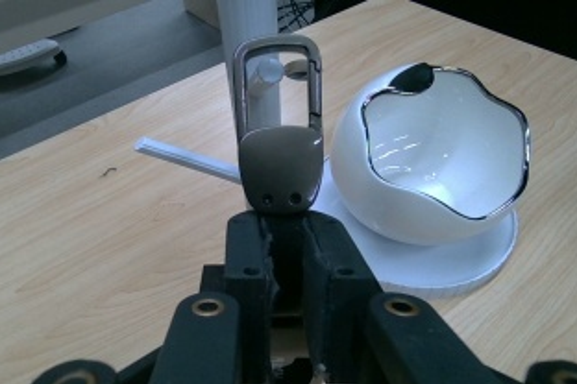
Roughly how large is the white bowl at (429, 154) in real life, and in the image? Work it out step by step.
Real size: about 13.3 cm
Edge pixels: (333, 140), (527, 170)
Apparent size = sqrt((527 - 333)^2 + (170 - 140)^2) = 196 px
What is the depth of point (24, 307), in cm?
31.6
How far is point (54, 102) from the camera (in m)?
1.585
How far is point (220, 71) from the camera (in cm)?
51.9
